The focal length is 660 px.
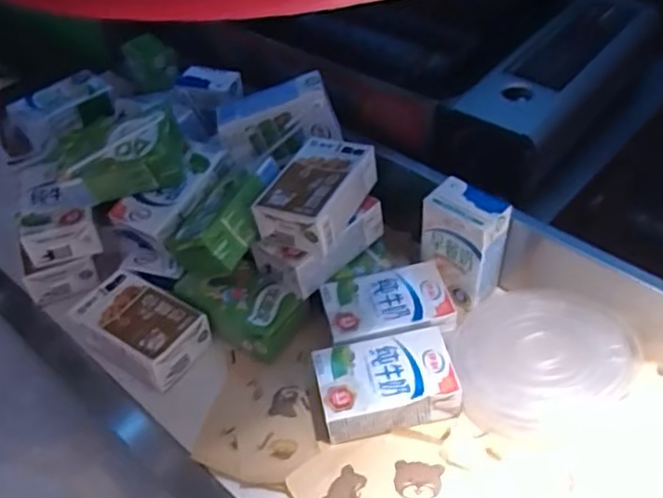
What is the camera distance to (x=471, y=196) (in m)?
0.567

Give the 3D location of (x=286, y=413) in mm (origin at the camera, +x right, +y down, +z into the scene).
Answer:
(-38, 137, 551)

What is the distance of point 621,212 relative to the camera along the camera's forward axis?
4.824 feet

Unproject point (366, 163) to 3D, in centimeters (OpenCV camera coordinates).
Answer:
(3.1, -7.5, 58.6)

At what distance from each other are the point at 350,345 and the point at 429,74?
0.337 meters

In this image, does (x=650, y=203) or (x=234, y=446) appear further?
(x=650, y=203)

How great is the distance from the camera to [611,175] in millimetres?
1408

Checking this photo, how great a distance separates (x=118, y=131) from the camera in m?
0.615

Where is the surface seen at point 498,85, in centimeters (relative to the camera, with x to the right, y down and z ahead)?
(15.9, -15.5, 63.0)

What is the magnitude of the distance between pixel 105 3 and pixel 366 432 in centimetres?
40.0

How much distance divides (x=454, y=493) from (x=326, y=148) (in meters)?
0.309

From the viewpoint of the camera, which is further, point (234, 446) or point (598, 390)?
point (234, 446)

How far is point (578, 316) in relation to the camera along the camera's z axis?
542mm

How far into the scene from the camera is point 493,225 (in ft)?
1.791

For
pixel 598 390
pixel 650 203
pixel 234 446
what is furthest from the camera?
pixel 650 203

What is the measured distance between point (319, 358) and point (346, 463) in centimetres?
8.3

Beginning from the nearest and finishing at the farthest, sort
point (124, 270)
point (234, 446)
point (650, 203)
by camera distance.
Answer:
point (234, 446), point (124, 270), point (650, 203)

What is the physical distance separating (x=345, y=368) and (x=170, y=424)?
0.508 ft

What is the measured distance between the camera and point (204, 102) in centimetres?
72.0

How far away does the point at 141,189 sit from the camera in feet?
2.029

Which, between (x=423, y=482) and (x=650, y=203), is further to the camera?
(x=650, y=203)

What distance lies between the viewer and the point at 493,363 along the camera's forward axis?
0.532 meters

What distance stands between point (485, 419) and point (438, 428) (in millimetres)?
39
